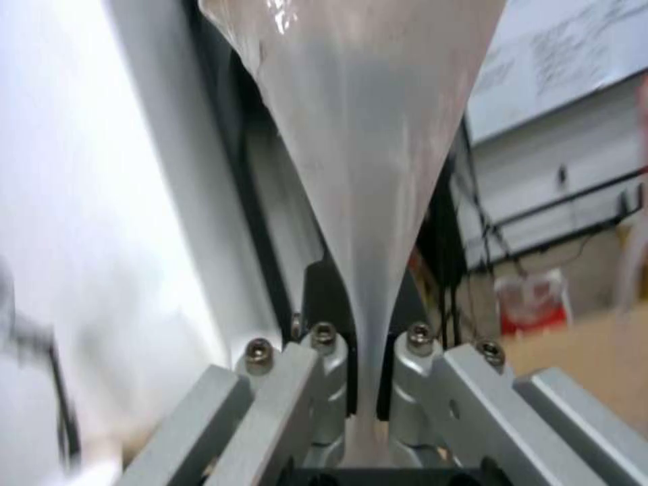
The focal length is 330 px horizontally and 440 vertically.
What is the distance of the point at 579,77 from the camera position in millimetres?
1880

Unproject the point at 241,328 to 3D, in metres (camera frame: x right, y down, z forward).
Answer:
(-0.199, 0.153, 0.784)

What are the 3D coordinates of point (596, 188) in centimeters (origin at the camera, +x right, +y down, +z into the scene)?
(181.4, -27.5, 216.9)

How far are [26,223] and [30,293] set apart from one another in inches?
5.36

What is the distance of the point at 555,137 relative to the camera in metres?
2.146

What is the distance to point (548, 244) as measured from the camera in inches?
90.93

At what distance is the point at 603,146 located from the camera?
210.5 cm

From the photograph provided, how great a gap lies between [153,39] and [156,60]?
3.8cm

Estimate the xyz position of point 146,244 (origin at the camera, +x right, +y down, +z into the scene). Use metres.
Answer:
(-0.377, 0.002, 0.687)

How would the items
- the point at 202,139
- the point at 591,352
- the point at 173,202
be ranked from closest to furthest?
1. the point at 591,352
2. the point at 173,202
3. the point at 202,139

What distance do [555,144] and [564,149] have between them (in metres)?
0.062

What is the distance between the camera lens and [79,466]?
606mm

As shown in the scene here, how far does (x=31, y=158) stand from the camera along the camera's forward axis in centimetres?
71.1

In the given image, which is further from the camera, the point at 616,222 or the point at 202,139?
the point at 616,222

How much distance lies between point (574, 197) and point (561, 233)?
0.201 metres

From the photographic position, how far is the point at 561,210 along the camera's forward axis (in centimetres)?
224.5

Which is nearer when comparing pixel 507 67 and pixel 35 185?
pixel 35 185

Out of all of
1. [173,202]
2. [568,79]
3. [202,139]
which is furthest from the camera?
[568,79]

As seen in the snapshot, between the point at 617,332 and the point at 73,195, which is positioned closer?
the point at 617,332

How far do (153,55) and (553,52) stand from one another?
2124 millimetres

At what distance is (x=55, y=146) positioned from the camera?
0.690 metres

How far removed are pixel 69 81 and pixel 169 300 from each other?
385mm

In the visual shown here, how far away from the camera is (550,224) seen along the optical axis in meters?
2.279
